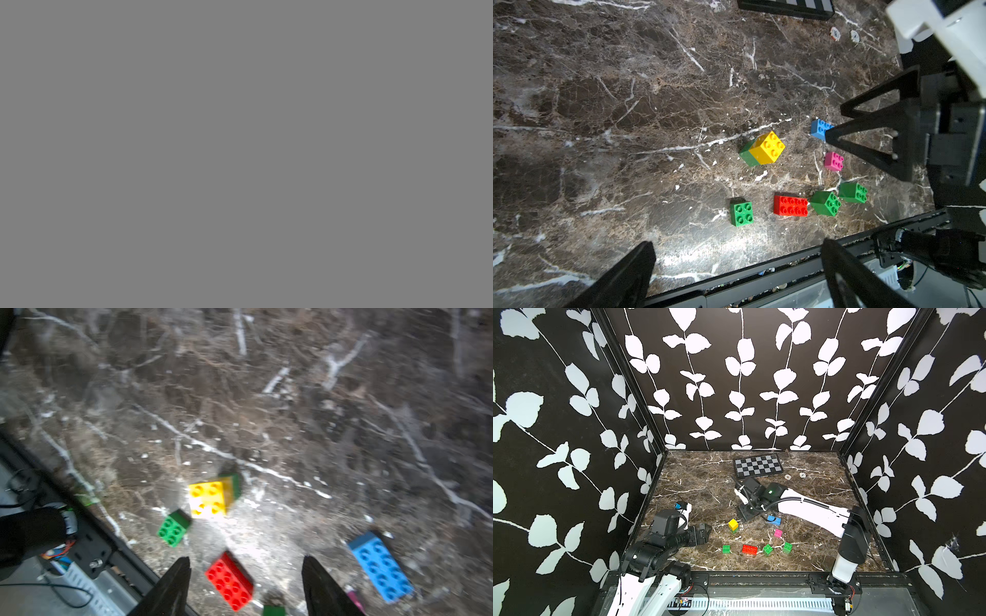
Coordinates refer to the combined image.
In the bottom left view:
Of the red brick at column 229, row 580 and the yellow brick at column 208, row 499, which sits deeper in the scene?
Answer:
Of the red brick at column 229, row 580 and the yellow brick at column 208, row 499, the one sitting further away is the red brick.
